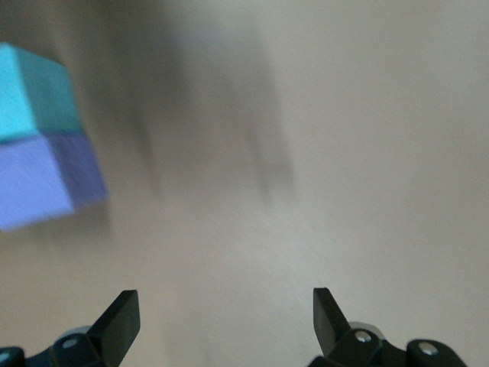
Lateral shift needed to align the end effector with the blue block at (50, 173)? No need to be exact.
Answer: Left 12 centimeters.
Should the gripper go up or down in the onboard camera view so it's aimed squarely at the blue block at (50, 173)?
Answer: Up.
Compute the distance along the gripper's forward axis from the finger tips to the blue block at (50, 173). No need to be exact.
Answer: About 5 centimeters.
